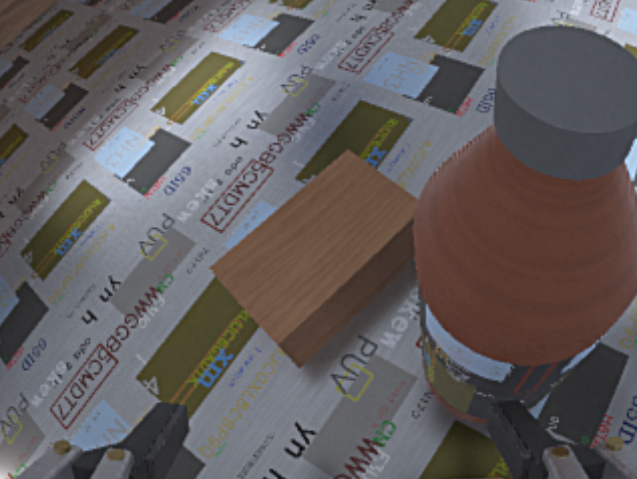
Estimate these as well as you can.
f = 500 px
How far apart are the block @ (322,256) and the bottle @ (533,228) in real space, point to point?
About 143mm.

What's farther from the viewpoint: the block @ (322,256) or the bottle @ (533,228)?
The block.

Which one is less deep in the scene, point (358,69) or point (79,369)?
Point (79,369).

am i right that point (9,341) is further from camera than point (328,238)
Yes.

